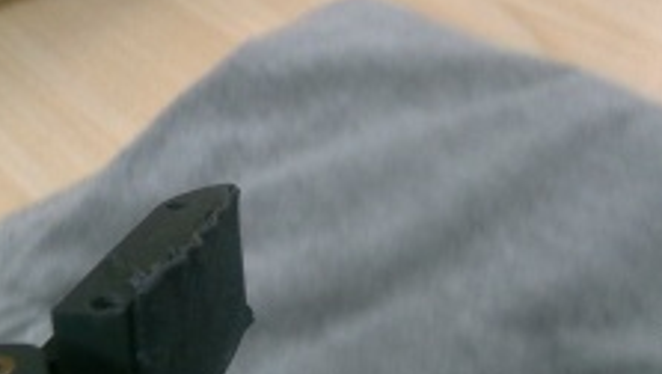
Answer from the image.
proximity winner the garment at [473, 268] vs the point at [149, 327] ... point at [149, 327]
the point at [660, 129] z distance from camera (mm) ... 168
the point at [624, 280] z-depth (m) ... 0.151
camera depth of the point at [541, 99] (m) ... 0.182
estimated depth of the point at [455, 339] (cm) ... 14.7
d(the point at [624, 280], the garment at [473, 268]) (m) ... 0.037
